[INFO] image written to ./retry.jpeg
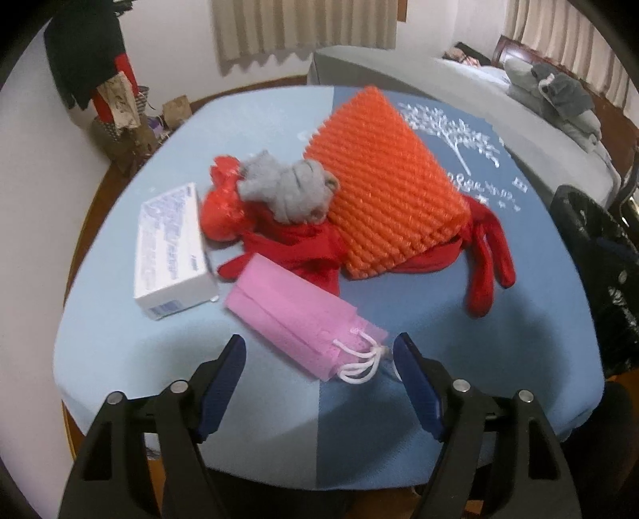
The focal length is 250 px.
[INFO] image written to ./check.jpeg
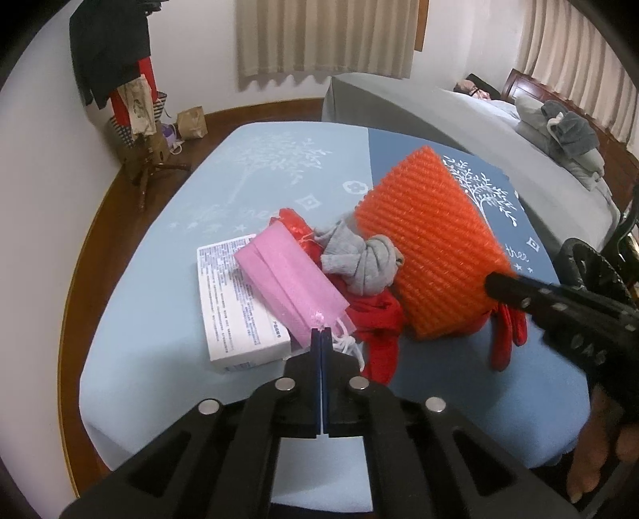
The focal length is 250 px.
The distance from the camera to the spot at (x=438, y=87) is 190.5 cm.
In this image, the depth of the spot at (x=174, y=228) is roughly 25.4 cm.
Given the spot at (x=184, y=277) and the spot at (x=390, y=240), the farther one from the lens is the spot at (x=184, y=277).
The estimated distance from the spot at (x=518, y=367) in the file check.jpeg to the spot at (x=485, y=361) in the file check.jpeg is 4.8 cm.
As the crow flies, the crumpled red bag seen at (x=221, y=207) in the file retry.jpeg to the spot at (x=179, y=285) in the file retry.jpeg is 6.2 cm.
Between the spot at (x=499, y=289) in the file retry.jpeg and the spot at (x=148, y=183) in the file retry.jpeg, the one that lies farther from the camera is the spot at (x=148, y=183) in the file retry.jpeg.
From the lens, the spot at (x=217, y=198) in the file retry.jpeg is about 16.2 cm away.
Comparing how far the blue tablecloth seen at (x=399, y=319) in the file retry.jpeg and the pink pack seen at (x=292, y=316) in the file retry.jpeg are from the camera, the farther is the blue tablecloth.
